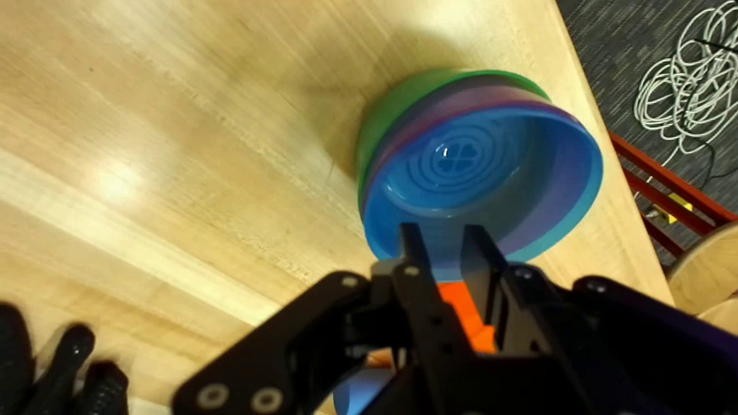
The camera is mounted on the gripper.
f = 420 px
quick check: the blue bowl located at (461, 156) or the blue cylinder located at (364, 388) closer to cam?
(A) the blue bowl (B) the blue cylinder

(A)

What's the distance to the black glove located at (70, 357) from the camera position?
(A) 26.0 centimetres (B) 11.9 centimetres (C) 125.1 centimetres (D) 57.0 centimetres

(A)

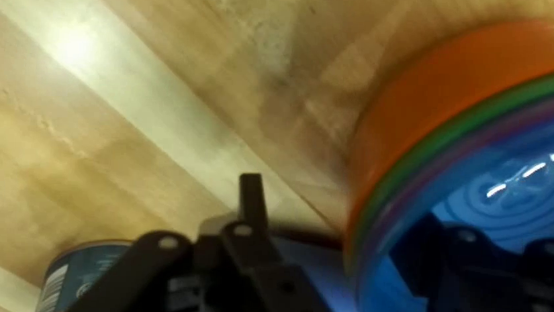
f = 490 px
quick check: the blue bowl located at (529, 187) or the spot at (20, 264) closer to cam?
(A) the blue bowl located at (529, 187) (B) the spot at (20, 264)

(A)

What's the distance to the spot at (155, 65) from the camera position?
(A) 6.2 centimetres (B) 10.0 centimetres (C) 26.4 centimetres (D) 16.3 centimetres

(D)

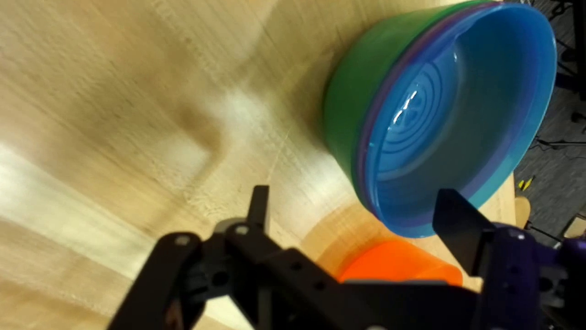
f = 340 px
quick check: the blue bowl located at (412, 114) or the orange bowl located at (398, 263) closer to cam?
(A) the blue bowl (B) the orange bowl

(A)

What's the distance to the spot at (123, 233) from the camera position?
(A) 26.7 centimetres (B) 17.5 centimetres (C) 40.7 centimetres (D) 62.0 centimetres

(B)

